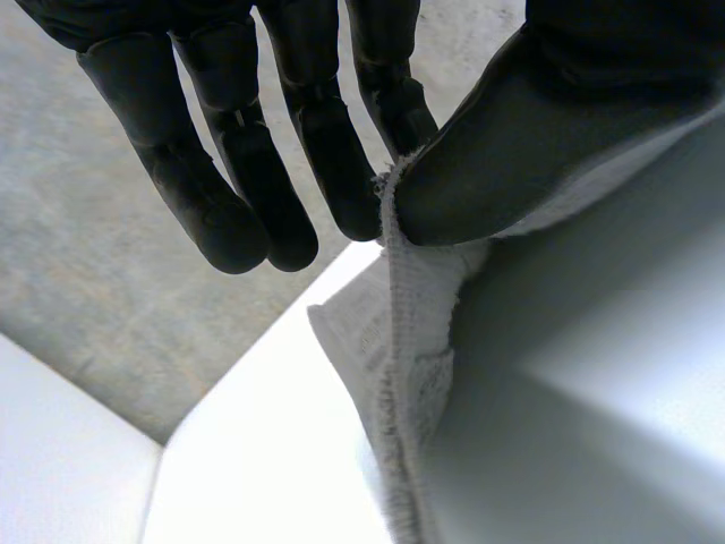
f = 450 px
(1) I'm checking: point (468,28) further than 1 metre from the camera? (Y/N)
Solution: N
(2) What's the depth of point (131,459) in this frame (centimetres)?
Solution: That's 49.9 centimetres.
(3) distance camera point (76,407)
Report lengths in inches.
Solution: It's 19.8 inches away.
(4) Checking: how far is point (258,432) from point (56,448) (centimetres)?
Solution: Looks like 21.3 centimetres.
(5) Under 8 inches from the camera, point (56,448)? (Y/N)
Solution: N
